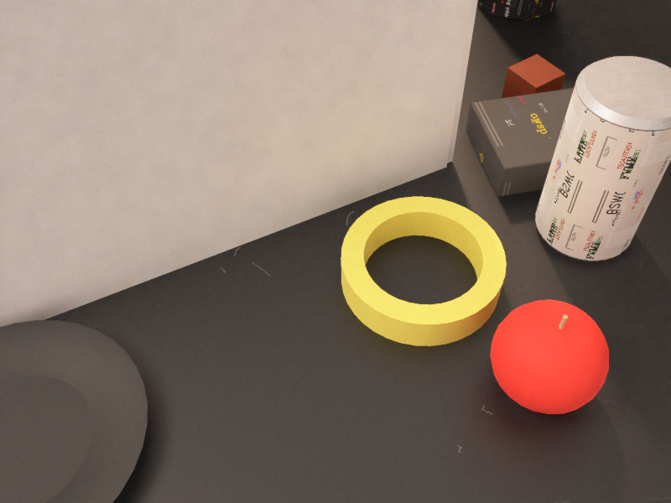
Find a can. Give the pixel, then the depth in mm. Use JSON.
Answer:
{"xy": [607, 158], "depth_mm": 399}

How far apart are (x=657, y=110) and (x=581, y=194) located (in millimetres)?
67

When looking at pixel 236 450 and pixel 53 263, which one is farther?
pixel 53 263

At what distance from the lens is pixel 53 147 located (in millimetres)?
361

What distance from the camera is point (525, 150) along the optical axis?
49.9 cm

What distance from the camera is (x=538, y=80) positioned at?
1.788ft

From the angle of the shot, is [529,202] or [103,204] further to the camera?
[529,202]

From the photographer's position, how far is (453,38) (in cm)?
43.9

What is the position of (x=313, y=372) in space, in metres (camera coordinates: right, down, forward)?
(-0.013, 0.073, 0.420)

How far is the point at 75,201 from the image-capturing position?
0.39 meters

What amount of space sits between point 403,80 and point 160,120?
15.8 centimetres

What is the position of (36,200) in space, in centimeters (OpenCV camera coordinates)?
(-16.3, -2.8, 38.0)

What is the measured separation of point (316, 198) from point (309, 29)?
13.4 centimetres

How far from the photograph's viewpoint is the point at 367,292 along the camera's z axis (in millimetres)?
427

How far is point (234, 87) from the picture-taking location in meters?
0.39

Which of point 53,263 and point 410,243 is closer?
point 53,263

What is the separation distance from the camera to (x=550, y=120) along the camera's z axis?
0.52 meters

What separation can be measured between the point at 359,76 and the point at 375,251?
12.0cm
